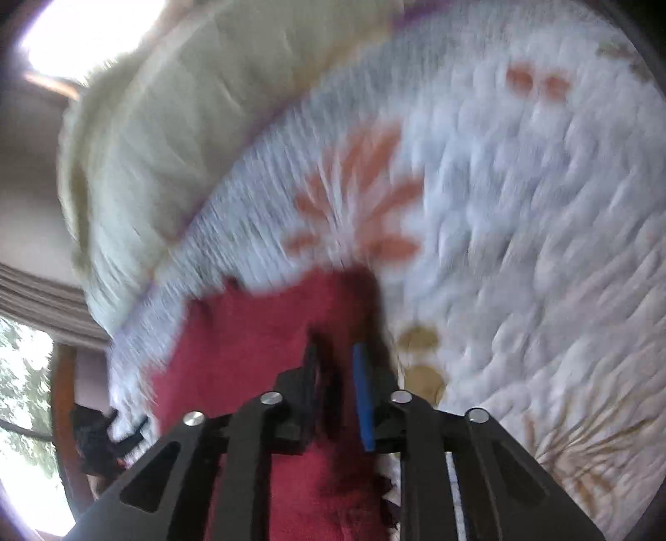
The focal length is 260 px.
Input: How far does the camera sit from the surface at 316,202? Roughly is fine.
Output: Roughly 222mm.
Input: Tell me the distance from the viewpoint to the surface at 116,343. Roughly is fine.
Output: Roughly 699mm.
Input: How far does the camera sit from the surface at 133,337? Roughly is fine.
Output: Roughly 606mm.
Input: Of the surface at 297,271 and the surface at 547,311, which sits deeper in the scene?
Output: The surface at 297,271.
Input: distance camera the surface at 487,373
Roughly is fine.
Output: Roughly 99mm.
